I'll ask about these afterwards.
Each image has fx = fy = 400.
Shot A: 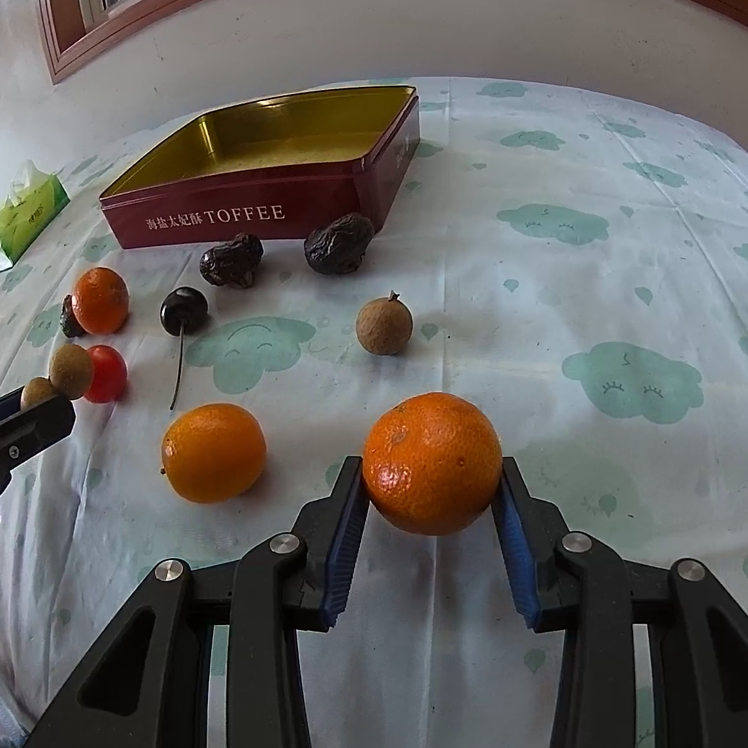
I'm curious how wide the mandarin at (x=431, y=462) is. 3.7 cm.
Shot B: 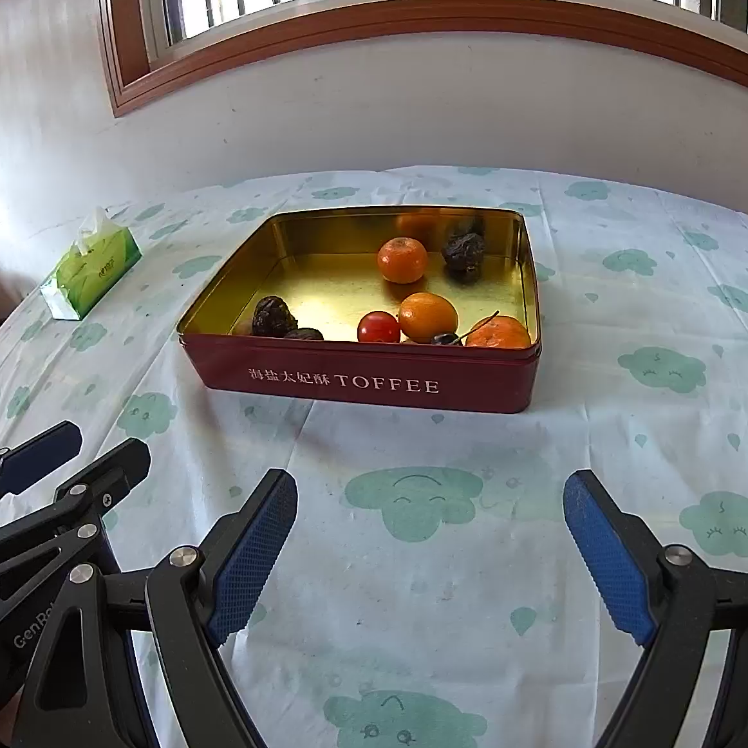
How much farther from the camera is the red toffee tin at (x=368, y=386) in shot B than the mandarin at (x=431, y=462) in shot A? 13.5 cm.
